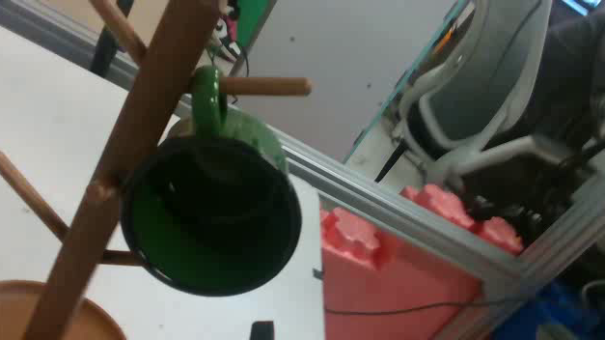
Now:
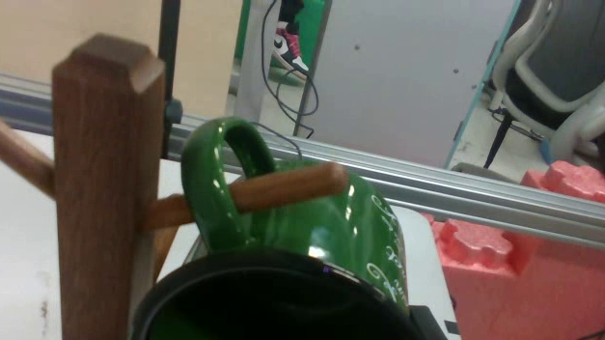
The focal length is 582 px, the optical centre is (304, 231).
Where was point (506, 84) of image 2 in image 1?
[408, 115]
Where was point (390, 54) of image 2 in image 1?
[319, 55]
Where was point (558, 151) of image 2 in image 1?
[433, 178]
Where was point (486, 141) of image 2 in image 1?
[381, 161]
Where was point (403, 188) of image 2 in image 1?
[306, 170]
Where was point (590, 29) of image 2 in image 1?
[484, 85]
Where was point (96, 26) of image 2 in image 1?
out of view
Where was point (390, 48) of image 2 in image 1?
[320, 50]
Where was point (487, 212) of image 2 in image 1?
[367, 207]
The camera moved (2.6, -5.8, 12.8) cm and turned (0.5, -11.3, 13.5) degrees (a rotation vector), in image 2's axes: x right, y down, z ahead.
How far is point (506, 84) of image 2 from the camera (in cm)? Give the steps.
Same point in image 1: (408, 115)
Lens distortion: small
Corrected for the turn = (408, 115) rotated by (-0.5, 11.3, -13.5) degrees = (499, 78)
Shift in x = 499 - 506 = -7 px, too small to triangulate
Estimated depth: about 168.1 cm
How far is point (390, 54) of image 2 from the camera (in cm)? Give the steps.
Same point in image 1: (319, 55)
Lens distortion: small
Corrected for the turn = (319, 55) rotated by (-0.5, 11.3, -13.5) degrees = (393, 45)
Shift in y = 45 - 54 = -9 px, too small to triangulate
Estimated depth: about 104.6 cm
